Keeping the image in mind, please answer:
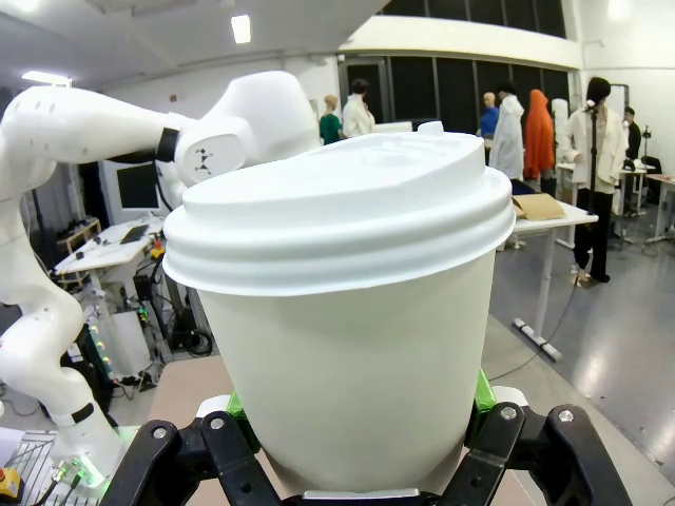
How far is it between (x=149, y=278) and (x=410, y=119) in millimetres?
5139

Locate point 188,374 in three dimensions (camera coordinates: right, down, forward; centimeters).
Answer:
(-33.4, 25.2, 78.8)

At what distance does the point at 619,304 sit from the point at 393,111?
4.623m

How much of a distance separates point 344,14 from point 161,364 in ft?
12.381

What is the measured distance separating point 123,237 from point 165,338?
0.746m

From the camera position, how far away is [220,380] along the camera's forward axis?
2.516 ft

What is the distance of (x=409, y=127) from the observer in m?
4.962

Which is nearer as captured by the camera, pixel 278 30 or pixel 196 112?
pixel 278 30

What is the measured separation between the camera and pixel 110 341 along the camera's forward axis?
225.2cm

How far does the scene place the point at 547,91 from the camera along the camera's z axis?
585.0cm

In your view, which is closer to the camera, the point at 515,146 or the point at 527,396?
the point at 527,396

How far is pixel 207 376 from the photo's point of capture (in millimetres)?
780

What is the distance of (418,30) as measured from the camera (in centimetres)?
518.6

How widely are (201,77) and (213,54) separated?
2.327 feet

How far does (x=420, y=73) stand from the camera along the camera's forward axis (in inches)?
223.90

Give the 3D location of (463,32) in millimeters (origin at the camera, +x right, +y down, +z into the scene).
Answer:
(2043, -3741, 5237)

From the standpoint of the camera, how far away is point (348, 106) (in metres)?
3.922

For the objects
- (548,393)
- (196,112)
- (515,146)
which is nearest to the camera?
(548,393)

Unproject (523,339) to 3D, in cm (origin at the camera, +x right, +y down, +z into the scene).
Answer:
(112.7, 47.5, 211.5)

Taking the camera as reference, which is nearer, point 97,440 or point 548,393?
point 97,440

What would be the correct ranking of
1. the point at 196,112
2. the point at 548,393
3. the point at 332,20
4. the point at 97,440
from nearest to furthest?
1. the point at 97,440
2. the point at 548,393
3. the point at 332,20
4. the point at 196,112

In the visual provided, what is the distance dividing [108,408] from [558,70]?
812.2cm

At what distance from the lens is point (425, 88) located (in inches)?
226.90
